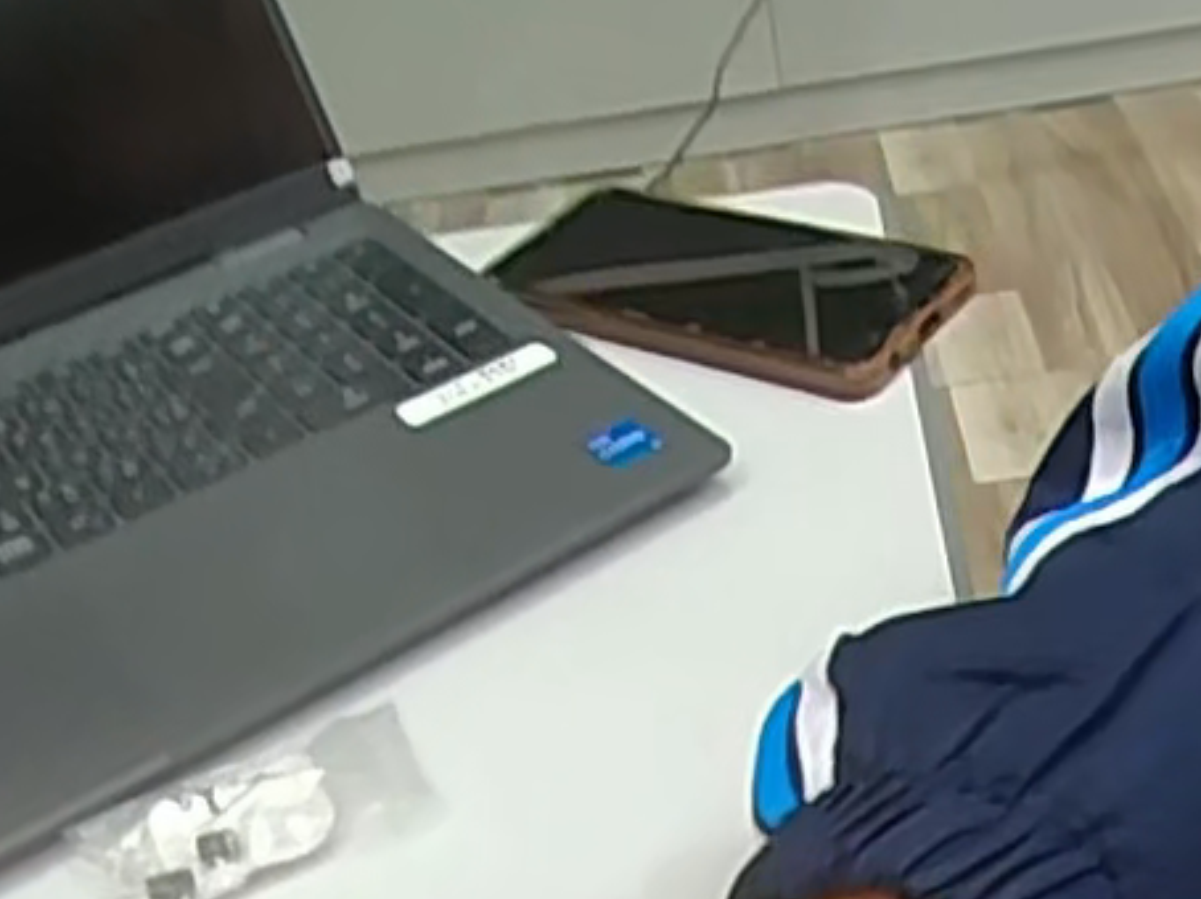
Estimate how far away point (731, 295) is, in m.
0.55
